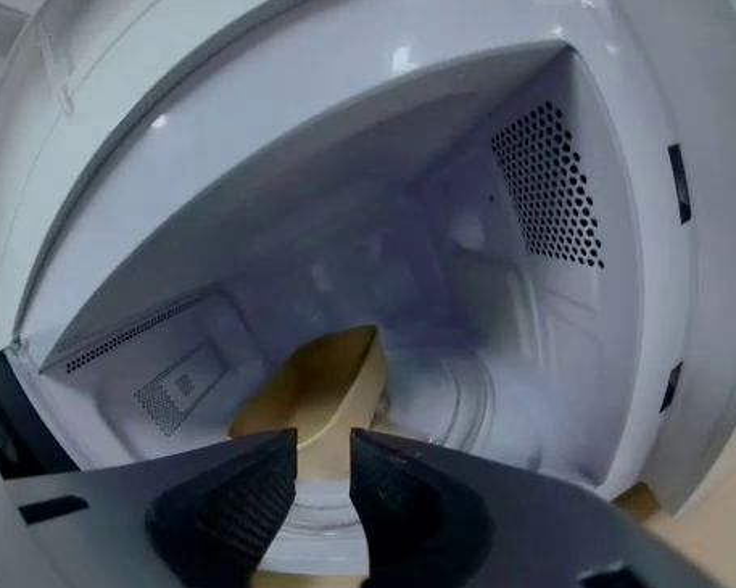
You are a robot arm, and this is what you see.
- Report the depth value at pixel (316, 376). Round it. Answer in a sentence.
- From the viewpoint of this photo, pixel (316, 376) is 27cm away.
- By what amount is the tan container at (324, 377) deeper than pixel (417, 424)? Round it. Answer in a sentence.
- The depth offset of the tan container at (324, 377) relative to pixel (417, 424) is 8cm.
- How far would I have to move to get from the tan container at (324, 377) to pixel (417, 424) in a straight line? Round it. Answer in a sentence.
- The estimated distance from pixel (417, 424) to the tan container at (324, 377) is 13cm.
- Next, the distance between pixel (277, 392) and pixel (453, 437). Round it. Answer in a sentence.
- Measured point to point, pixel (277, 392) and pixel (453, 437) are 17cm apart.
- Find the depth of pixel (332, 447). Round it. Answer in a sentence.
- The depth at pixel (332, 447) is 15cm.
